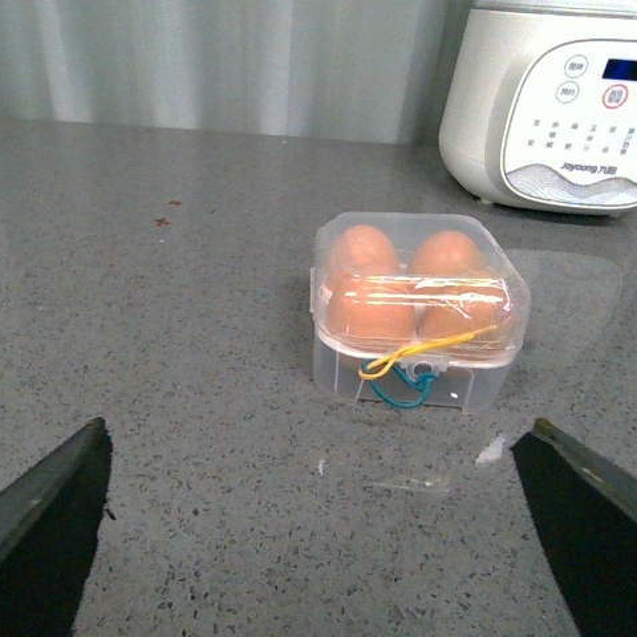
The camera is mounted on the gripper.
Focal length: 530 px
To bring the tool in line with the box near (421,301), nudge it right.
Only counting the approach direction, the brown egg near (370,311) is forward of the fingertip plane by 13.1cm.
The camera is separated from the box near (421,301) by 24.3cm.
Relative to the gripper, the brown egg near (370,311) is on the right.
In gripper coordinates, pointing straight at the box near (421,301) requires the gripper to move down.
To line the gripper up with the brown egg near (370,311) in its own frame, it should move 3.8cm to the right and 4.3cm down.
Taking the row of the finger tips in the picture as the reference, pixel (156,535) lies below it.
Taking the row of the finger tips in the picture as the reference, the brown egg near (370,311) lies above it.
